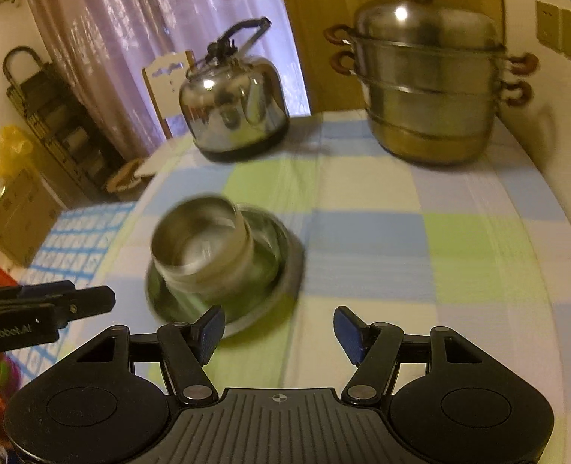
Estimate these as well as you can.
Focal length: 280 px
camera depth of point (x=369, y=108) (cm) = 45.6
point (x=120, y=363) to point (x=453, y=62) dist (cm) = 45.4
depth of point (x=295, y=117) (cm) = 66.6
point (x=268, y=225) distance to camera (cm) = 38.9
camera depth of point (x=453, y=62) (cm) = 28.7
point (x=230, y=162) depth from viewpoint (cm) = 57.5
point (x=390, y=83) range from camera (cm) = 37.2
